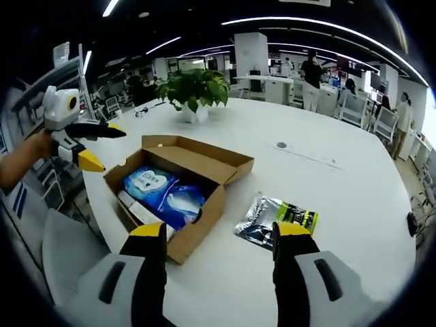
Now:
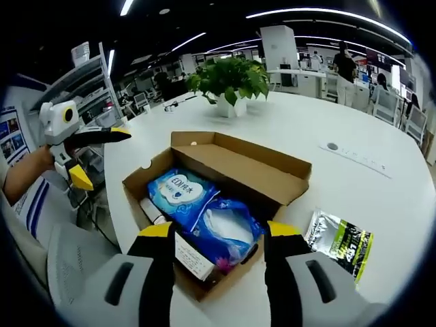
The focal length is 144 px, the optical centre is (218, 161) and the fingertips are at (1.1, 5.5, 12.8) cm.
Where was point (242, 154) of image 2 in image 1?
[198, 153]
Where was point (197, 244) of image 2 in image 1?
[162, 216]
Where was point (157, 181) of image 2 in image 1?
[130, 176]
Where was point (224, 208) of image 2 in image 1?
[181, 191]
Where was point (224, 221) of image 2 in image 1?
[181, 200]
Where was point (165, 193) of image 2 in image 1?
[137, 184]
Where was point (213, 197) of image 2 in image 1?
[174, 184]
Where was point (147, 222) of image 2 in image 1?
[124, 209]
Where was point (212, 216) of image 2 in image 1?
[173, 197]
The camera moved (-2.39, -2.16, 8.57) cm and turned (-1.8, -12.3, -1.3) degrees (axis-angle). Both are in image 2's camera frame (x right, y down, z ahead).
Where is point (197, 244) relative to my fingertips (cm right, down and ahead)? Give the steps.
In image 1: (162, 216)
Lens distortion: too large to triangulate
Depth by eye ≈ 18.7 cm
Right of the camera ≈ -3.1 cm
Down from the camera ≈ 12.4 cm
Offset = (right, down, depth) - fingertips = (-3.1, 12.4, 18.7) - (1.1, 5.5, 12.8) = (-4.2, 6.9, 5.9) cm
Between the fingers? no
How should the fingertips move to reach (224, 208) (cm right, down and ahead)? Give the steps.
In image 1: (181, 191)
Lens distortion: small
Without the rotation = (181, 191) rotated by (1.8, 12.3, 1.3) degrees = (212, 185)
Shift in y = 185 - 208 = -23 px
Pixels from centre = 185 - 161 = 24 px
Depth = (focal length × move down - pixels from centre × move ahead) / shift = (144 × (-2.16) - 24 × 8.57) / (-23) = (-311.04 - 205.68) / (-23) = -516.72 / (-23) = 22.5 cm
Right of the camera ≈ 0.9 cm
Down from the camera ≈ 7.8 cm
Offset = (right, down, depth) - fingertips = (0.9, 7.8, 22.5) - (1.1, 5.5, 12.8) = (-0.2, 2.3, 9.7) cm
Between the fingers? no
